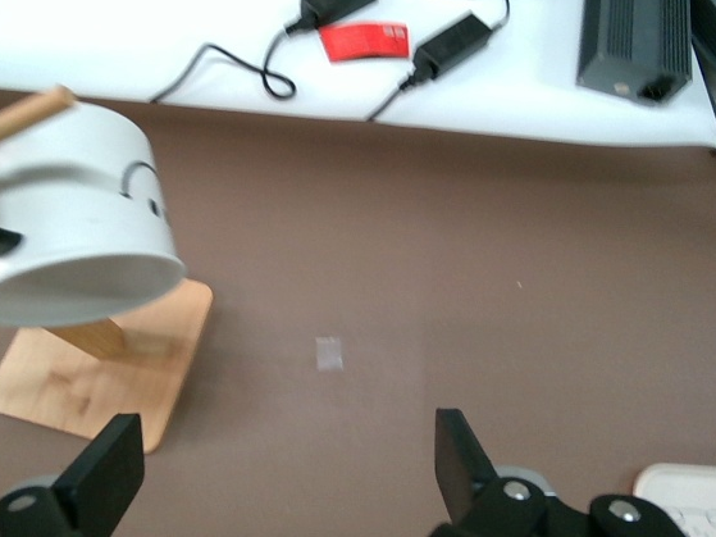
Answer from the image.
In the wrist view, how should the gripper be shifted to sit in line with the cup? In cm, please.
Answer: 10 centimetres to the left and 6 centimetres up in the gripper frame.
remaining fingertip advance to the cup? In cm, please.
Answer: 5 centimetres from the fingertips.
